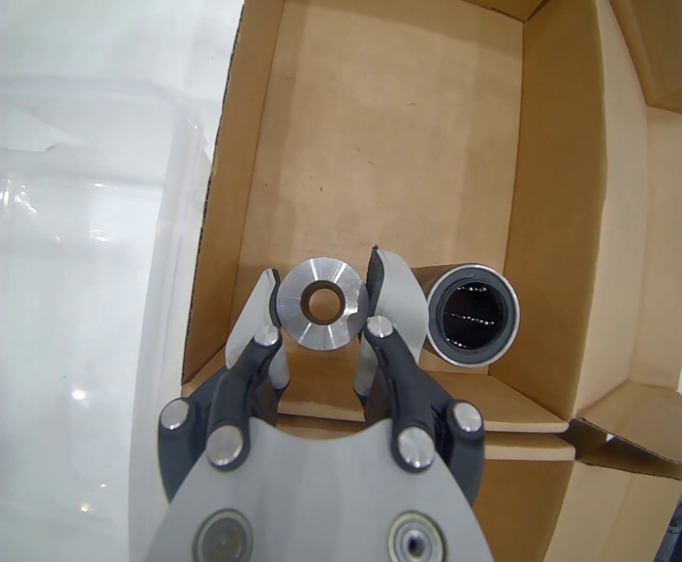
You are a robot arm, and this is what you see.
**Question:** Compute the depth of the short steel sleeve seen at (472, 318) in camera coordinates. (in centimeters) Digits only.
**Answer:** 13.7

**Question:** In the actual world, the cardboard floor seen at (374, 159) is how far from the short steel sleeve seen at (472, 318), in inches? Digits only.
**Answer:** 5.1

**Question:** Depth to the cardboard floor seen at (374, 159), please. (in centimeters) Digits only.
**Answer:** 18.7

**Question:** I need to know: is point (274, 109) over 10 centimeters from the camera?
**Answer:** yes

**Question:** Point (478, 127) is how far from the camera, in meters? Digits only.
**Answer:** 0.193

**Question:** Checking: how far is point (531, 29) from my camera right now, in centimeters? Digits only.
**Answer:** 18.8

